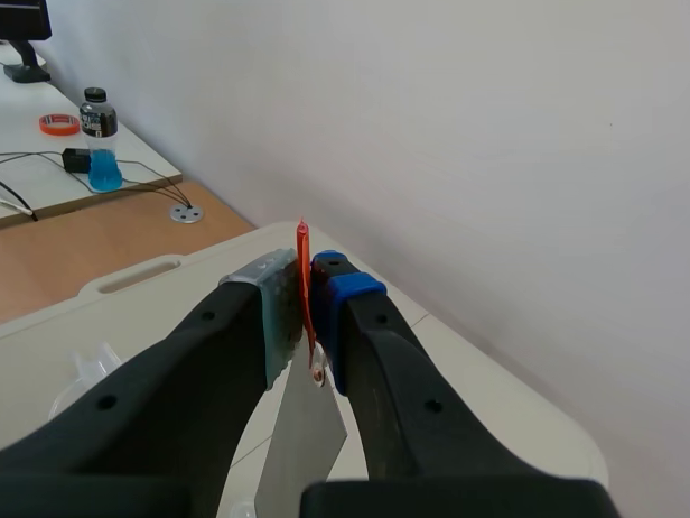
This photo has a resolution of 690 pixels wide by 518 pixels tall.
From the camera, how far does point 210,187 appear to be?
111.6cm

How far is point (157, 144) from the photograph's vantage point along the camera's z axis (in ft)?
3.931

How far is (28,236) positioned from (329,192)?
1.973 feet

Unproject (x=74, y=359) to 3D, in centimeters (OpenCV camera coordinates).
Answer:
(-27.6, 10.2, 44.6)

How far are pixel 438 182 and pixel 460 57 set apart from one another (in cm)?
18.3

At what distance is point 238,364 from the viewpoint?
9.2 centimetres

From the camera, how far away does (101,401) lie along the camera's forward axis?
65 millimetres

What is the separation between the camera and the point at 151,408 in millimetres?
65

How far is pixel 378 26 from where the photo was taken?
65.8 cm

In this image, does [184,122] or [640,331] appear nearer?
[640,331]

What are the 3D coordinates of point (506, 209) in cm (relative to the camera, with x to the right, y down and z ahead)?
(23.7, -7.3, 63.7)

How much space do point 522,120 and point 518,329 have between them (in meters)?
0.323

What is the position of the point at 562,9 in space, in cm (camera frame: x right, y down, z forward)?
(25.5, -29.2, 50.2)

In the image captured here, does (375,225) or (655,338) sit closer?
(655,338)

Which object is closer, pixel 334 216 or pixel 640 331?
pixel 640 331

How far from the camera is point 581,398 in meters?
0.671

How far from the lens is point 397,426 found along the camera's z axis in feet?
0.206

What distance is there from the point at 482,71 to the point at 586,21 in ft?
0.435

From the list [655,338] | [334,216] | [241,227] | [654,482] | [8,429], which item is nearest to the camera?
[8,429]

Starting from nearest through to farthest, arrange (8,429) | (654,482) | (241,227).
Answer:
(8,429) → (654,482) → (241,227)

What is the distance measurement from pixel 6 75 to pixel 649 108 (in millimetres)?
1656

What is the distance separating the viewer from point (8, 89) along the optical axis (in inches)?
49.79

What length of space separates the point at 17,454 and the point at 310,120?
2.659ft
